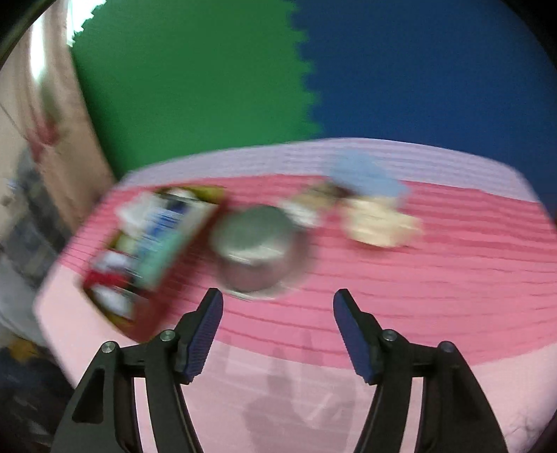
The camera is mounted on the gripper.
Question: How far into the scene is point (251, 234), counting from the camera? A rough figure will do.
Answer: 23 centimeters

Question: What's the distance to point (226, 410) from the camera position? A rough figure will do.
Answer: 14 centimeters

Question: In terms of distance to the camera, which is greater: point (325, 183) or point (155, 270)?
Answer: Point (325, 183)

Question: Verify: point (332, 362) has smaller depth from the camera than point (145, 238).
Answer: Yep

